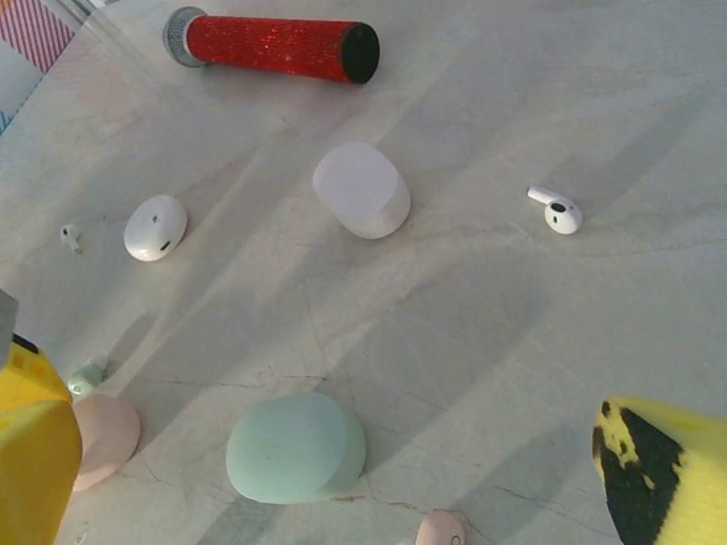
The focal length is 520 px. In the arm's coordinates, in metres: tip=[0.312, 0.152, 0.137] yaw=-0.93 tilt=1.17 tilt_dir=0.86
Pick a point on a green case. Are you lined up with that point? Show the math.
Green case: at (296, 446)
Where the gripper would land if lowered vertically: (502, 522)
Error right in the image ≈ -0.069 m
Error up in the image ≈ 0.029 m
Image right, in the arm's axes = (cos(yaw), sin(yaw)) = (cos(-0.93), sin(-0.93)) = (0.598, -0.802)
Image up, in the arm's axes = (-sin(yaw), cos(yaw)) = (0.802, 0.598)
Move = error right × image right + error up × image up = -0.069 × (0.598, -0.802) + 0.029 × (0.802, 0.598) = (-0.018, 0.073) m
New position = tip + move = (0.312, 0.152) + (-0.018, 0.073) = (0.294, 0.225) m
Distance to move = √((-0.018)² + 0.073²) = 0.075 m
Lined up (within 0.02 m)? 0.075 ≥ 0.02, so no
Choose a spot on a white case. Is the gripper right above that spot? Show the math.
White case: at (362, 189)
Where the gripper would land if lowered vertically: (502, 522)
Error right in the image ≈ -0.033 m
Error up in the image ≈ 0.148 m
Image right, in the arm's axes = (cos(yaw), sin(yaw)) = (cos(-0.93), sin(-0.93)) = (0.598, -0.802)
Image up, in the arm's axes = (-sin(yaw), cos(yaw)) = (0.802, 0.598)
Move = error right × image right + error up × image up = -0.033 × (0.598, -0.802) + 0.148 × (0.802, 0.598) = (0.099, 0.115) m
New position = tip + move = (0.312, 0.152) + (0.099, 0.115) = (0.411, 0.267) m
Distance to move = √(0.099² + 0.115²) = 0.152 m
Lined up (within 0.02 m)? 0.152 ≥ 0.02, so no
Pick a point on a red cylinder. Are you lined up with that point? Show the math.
Red cylinder: at (273, 44)
Where the gripper would land if lowered vertically: (502, 522)
Error right in the image ≈ -0.089 m
Error up in the image ≈ 0.304 m
Image right, in the arm's axes = (cos(yaw), sin(yaw)) = (cos(-0.93), sin(-0.93)) = (0.598, -0.802)
Image up, in the arm's axes = (-sin(yaw), cos(yaw)) = (0.802, 0.598)
Move = error right × image right + error up × image up = -0.089 × (0.598, -0.802) + 0.304 × (0.802, 0.598) = (0.191, 0.253) m
New position = tip + move = (0.312, 0.152) + (0.191, 0.253) = (0.503, 0.405) m
Distance to move = √(0.191² + 0.253²) = 0.317 m
Lined up (within 0.02 m)? 0.317 ≥ 0.02, so no
